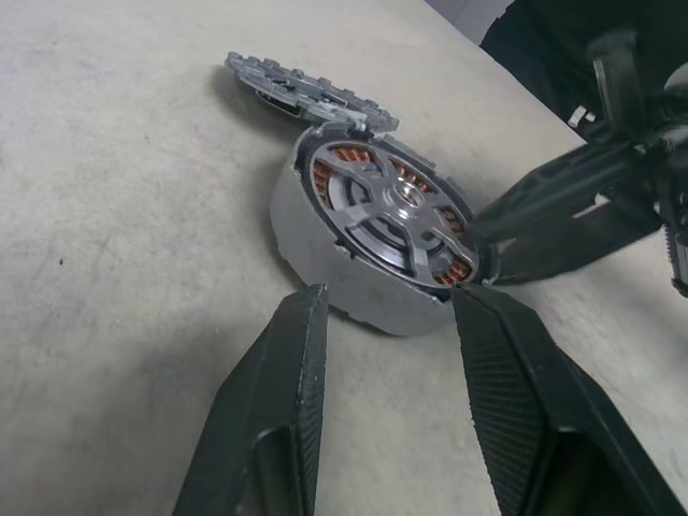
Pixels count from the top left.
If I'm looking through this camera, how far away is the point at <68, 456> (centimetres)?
8.3 centimetres.
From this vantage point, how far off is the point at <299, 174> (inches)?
5.8 inches.
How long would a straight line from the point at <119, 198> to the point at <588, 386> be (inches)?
5.2 inches.
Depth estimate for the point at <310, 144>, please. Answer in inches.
6.6 inches.
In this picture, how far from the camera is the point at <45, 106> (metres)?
0.142 metres.
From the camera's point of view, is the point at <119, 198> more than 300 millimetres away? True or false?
False.
